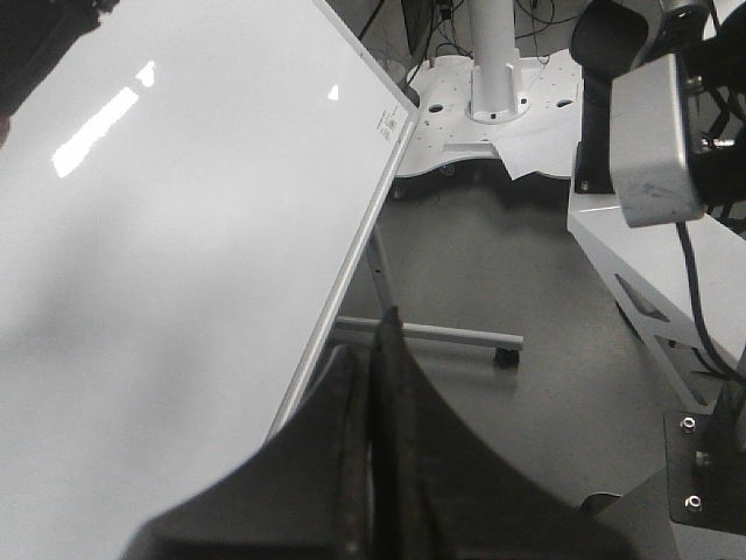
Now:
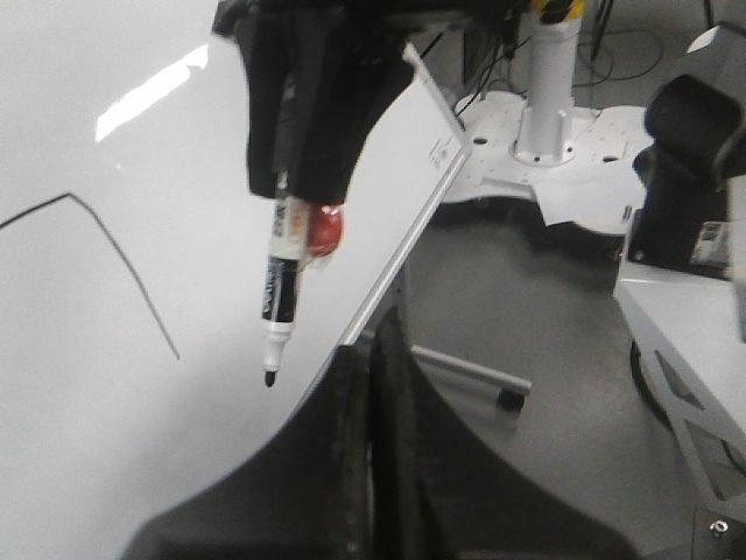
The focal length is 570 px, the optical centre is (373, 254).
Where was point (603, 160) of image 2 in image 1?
[557, 105]
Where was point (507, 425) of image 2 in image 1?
[507, 382]
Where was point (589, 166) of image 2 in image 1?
[545, 113]
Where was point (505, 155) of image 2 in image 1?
[462, 118]
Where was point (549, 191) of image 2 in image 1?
[510, 146]
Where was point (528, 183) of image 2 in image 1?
[489, 141]
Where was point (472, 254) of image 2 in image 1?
[447, 223]
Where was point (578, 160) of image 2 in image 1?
[534, 110]
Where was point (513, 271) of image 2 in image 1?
[489, 231]
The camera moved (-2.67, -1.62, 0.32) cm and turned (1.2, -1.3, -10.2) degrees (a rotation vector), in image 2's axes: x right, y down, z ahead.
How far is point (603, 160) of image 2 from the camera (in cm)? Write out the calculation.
Same point in image 1: (557, 105)
Lens distortion: small
Corrected for the turn = (557, 105) rotated by (-1.2, 1.3, 10.2) degrees = (593, 153)
Parallax in x = 593 - 603 = -10 px
Pixels from centre = 593 - 373 = 220 px
Depth = (focal length × move right - pixels from centre × move ahead) / parallax = (570 × (-2.67) - 220 × 0.32) / (-10) = (-1521.9 - 70.4) / (-10) = -1592.3 / (-10) = 159.2 cm
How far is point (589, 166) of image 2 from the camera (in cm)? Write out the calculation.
Same point in image 1: (545, 113)
Lens distortion: small
Corrected for the turn = (545, 113) rotated by (-1.2, 1.3, 10.2) degrees = (580, 158)
Parallax in x = 580 - 589 = -9 px, too small to triangulate
Depth by eye ≈ 158.7 cm
